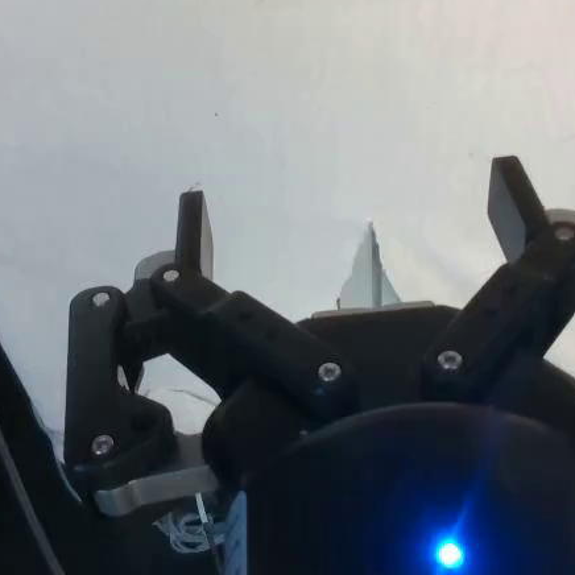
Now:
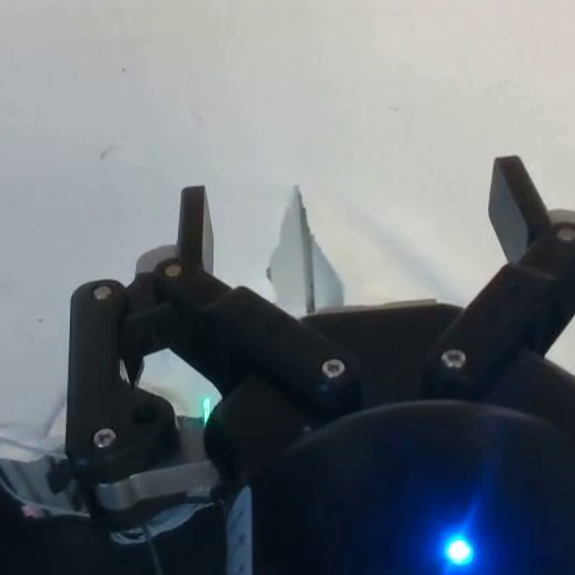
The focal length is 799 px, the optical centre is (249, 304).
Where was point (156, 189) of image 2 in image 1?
[237, 223]
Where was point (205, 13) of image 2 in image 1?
[295, 67]
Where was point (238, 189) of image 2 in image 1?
[314, 225]
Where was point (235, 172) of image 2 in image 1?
[312, 209]
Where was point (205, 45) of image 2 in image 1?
[292, 95]
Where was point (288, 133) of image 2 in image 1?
[365, 175]
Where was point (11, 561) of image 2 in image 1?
[73, 563]
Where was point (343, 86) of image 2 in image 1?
[421, 133]
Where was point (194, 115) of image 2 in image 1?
[278, 157]
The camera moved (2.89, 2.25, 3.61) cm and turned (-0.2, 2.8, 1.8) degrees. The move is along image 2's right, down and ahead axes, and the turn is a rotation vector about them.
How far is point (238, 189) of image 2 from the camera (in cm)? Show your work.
Match in image 1: (314, 225)
Lens distortion: small
With the camera's turn undone = (314, 225) rotated by (0.2, -2.8, -1.8) degrees = (272, 221)
Parallax in x = 272 − 238 = 34 px
Pixels from centre = 272 − 249 = 23 px
Depth = (focal length × move right − pixels from centre × move ahead) / parallax = (799 × 2.89 − 23 × 3.61) / 34 = (2309.11 − 83.03) / 34 = 2226.08 / 34 = 65.5 cm
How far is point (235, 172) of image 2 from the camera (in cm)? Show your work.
Match in image 1: (312, 209)
Lens distortion: small
With the camera's turn undone = (312, 209) rotated by (0.2, -2.8, -1.8) degrees = (270, 205)
Parallax in x = 270 − 235 = 35 px
Pixels from centre = 270 − 249 = 21 px
Depth = (focal length × move right − pixels from centre × move ahead) / parallax = (799 × 2.89 − 21 × 3.61) / 35 = (2309.11 − 75.81) / 35 = 2233.3 / 35 = 63.8 cm
